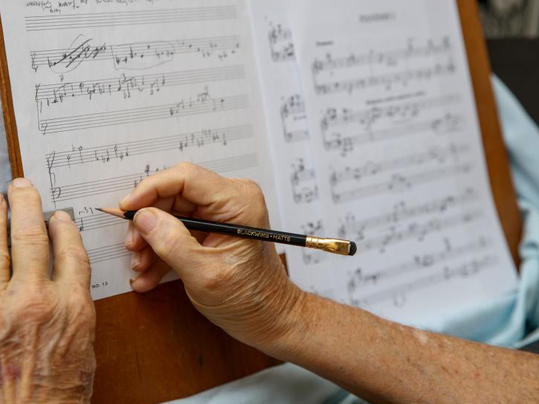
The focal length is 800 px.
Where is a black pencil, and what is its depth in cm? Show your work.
Pixel: (255, 232)
Edge pixels: (95, 208), (355, 248)
Size in pixels = sqrt((355 - 95)^2 + (248 - 208)^2) = 263 px
Real size: about 18.6 cm
Distance = focal length * real size / size in pixels = 800 * 18.6 / 263 = 56.6 cm
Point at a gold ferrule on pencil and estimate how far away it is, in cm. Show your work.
Pixel: (329, 245)
Edge pixels: (305, 240), (349, 248)
Size in pixels = sqrt((349 - 305)^2 + (248 - 240)^2) = 45 px
Real size: about 3.1 cm
Distance = focal length * real size / size in pixels = 800 * 3.1 / 45 = 55.1 cm
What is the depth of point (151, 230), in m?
0.567
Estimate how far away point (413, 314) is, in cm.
75.3
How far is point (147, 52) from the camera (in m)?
0.630
